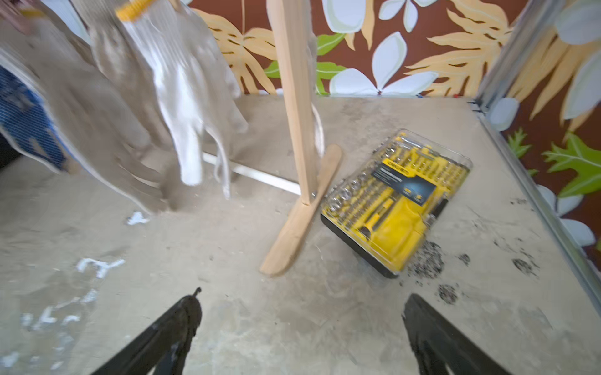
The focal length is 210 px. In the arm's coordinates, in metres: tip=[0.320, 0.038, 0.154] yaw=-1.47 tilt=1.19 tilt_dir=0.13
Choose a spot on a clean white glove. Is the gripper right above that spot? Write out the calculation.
Clean white glove: pixel (97, 124)
Going straight down, the gripper lands at: (310, 349)
Offset right in the image ~ -0.234 m
Offset up in the image ~ 0.179 m
Image right, in the arm's axes = (cos(yaw), sin(yaw)) = (cos(-1.47), sin(-1.47)) = (0.101, -0.995)
Image up, in the arm's axes = (-sin(yaw), cos(yaw)) = (0.995, 0.101)
Move = offset right * image right + offset up * image up = -0.234 * (0.101, -0.995) + 0.179 * (0.995, 0.101) = (0.154, 0.251) m
New position = tip + move = (0.320, 0.038) + (0.154, 0.251) = (0.474, 0.289) m
Length of the move = sqrt(0.154**2 + 0.251**2) = 0.294 m
Lined up (within 0.02 m)? 0.294 >= 0.02, so no
